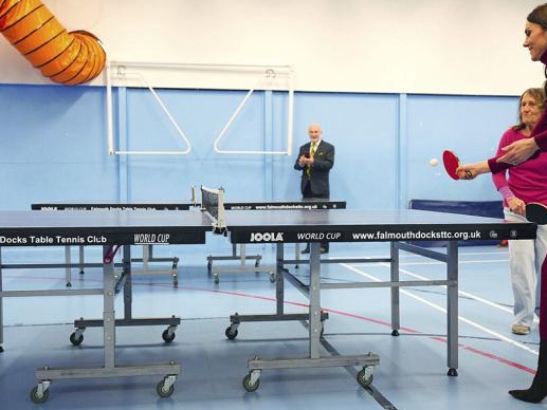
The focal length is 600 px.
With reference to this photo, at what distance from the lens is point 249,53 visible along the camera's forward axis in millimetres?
9064

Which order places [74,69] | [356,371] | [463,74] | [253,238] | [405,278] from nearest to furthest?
[253,238] < [356,371] < [405,278] < [74,69] < [463,74]

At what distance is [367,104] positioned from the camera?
9.38 m

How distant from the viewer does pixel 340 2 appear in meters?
9.24

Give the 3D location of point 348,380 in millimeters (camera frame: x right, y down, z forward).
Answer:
(379, 886, 2982)

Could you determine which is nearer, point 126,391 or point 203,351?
point 126,391

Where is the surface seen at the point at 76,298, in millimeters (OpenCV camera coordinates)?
(-1724, 824, 5308)

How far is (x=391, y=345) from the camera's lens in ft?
12.1

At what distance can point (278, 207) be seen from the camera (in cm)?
557

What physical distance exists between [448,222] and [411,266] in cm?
466

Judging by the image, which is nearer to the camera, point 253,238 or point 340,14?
point 253,238

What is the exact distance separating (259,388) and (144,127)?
6670mm

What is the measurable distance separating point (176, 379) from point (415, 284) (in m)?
1.29

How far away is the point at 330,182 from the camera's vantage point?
9.36 metres

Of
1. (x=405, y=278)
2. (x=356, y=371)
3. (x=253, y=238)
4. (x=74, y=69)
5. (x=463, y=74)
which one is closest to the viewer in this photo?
(x=253, y=238)

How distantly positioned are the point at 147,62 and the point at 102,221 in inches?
254

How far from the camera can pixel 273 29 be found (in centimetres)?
911

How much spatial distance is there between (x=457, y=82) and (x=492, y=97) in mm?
674

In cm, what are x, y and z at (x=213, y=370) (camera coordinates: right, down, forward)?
(-32, 89, 320)

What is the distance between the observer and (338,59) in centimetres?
927

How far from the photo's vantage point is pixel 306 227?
8.53 feet

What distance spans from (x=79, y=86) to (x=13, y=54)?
975 mm

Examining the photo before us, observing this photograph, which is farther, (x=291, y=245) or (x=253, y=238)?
(x=291, y=245)
